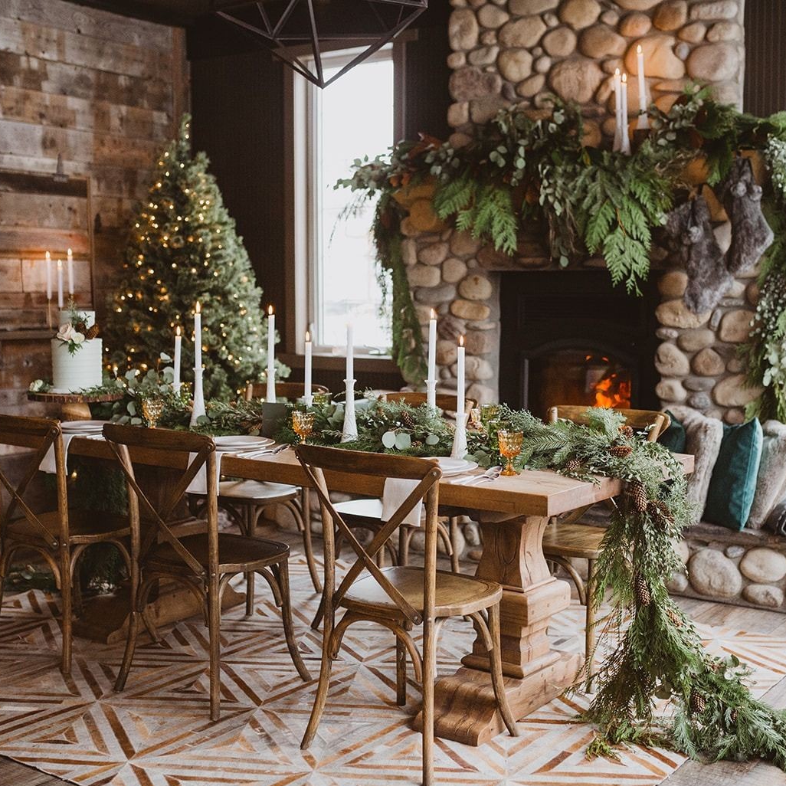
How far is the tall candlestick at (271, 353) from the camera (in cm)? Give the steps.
Edges: (271, 305), (271, 403)
True size ≈ 36.9 cm
Size in pixels = 403 - 305 = 98 px
Focal length ≈ 1050 px
Distance = focal length * true size / size in pixels = 1050 * 36.9 / 98 = 395.4 cm
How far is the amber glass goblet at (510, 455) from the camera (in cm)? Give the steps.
Edges: (510, 430), (510, 476)
True size ≈ 13.6 cm
Size in pixels = 476 - 430 = 46 px
Distance = focal length * true size / size in pixels = 1050 * 13.6 / 46 = 310.4 cm
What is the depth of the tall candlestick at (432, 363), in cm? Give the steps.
Edges: (431, 308), (431, 406)
True size ≈ 31.9 cm
Size in pixels = 406 - 308 = 98 px
Distance = focal length * true size / size in pixels = 1050 * 31.9 / 98 = 341.8 cm
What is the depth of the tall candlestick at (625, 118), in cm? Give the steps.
Edges: (622, 72), (626, 154)
True size ≈ 38.8 cm
Size in pixels = sqrt((626 - 622)^2 + (154 - 72)^2) = 82 px
Distance = focal length * true size / size in pixels = 1050 * 38.8 / 82 = 496.8 cm
